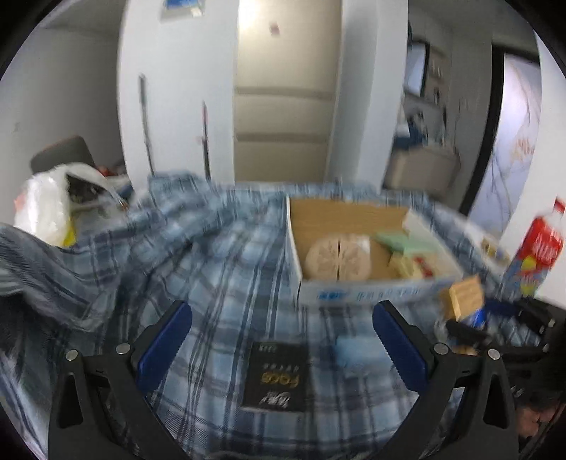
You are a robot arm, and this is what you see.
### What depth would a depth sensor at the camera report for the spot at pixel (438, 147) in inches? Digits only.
49.6

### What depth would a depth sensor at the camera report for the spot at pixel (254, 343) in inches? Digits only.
6.7

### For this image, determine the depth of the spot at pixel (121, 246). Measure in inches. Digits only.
9.1

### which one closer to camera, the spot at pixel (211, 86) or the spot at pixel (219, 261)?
spot at pixel (219, 261)

